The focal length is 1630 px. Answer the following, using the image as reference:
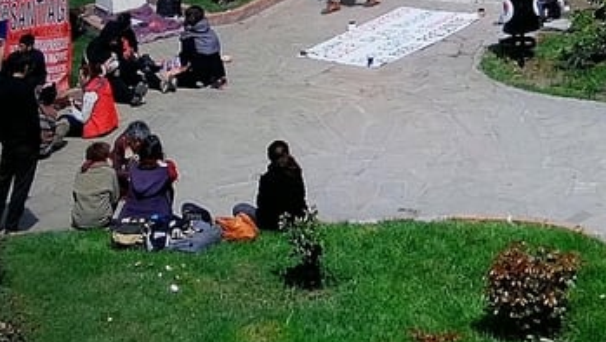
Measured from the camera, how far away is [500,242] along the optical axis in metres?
12.2

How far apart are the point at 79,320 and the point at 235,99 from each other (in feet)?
21.6

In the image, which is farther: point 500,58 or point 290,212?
point 500,58

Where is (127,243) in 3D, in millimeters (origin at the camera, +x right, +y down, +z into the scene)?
(-1331, 554, 12491)

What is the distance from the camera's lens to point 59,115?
16.3 metres

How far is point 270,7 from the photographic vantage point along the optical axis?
2157 centimetres

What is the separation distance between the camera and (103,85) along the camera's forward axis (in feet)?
53.7

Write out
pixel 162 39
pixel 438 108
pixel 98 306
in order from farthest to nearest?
pixel 162 39 → pixel 438 108 → pixel 98 306

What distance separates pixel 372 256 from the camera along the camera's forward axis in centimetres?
1215

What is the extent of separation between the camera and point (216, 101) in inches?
686

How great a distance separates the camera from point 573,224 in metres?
12.8

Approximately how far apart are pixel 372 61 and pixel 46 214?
556cm

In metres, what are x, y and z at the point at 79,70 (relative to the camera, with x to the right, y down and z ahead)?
(-2.57, -1.16, 18.91)

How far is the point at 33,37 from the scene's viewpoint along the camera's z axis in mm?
16914

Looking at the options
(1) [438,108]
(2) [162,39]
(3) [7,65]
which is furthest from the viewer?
(2) [162,39]

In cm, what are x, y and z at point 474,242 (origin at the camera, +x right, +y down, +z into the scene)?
(130, 54, 1233)

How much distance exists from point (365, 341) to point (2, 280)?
3.03 m

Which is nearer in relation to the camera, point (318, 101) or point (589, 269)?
point (589, 269)

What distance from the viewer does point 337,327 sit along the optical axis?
10.7 m

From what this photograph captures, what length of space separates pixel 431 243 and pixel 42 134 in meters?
4.88

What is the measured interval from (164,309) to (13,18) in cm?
676

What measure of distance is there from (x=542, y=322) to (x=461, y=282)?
1265 mm
